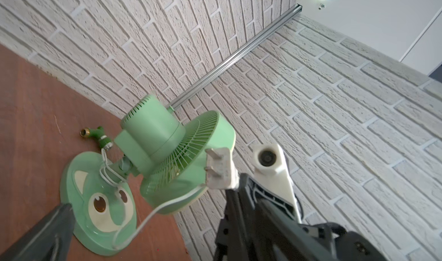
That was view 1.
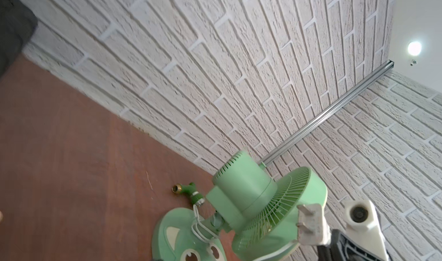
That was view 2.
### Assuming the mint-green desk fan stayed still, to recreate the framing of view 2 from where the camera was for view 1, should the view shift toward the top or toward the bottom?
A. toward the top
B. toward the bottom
A

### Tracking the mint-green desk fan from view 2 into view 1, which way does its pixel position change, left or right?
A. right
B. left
B

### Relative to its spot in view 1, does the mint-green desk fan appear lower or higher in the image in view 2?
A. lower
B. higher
A

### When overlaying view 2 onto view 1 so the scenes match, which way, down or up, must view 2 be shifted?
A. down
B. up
B

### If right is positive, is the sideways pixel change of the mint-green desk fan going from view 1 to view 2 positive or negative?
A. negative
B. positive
B

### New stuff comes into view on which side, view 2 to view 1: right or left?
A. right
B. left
A

